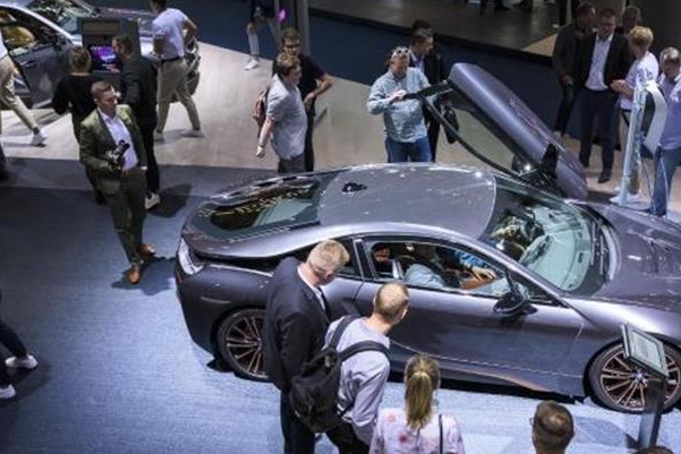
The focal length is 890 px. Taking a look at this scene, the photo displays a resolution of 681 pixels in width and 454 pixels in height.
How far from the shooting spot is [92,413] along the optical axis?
5940 mm

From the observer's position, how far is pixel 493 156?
10423 mm

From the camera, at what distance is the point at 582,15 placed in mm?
8526

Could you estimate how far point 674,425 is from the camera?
5.50 meters

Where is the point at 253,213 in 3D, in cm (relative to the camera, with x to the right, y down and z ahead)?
(-58, -9, 614)

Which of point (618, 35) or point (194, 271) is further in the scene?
point (618, 35)

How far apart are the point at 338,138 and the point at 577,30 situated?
2.87m

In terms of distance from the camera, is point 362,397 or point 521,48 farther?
point 521,48

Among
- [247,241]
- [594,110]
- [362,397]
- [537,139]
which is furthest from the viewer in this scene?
[594,110]

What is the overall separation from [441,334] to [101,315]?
2.83 m

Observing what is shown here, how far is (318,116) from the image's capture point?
10.4m

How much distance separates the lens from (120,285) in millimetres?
7358

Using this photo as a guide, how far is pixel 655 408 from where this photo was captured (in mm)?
4840

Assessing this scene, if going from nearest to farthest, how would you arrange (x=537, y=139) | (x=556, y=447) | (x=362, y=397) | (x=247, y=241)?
(x=556, y=447), (x=362, y=397), (x=247, y=241), (x=537, y=139)

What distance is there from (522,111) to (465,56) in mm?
5879

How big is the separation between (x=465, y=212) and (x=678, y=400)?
72.0 inches

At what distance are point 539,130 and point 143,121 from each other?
3617 mm

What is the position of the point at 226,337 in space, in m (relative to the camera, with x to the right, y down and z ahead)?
(-0.75, 0.74, 6.01)

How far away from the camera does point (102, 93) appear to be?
6834 millimetres

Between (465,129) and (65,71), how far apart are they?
465 cm

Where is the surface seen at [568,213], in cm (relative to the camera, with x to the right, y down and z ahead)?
(159, -10, 615)

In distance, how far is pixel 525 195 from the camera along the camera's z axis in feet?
20.1

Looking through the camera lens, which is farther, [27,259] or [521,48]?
[521,48]
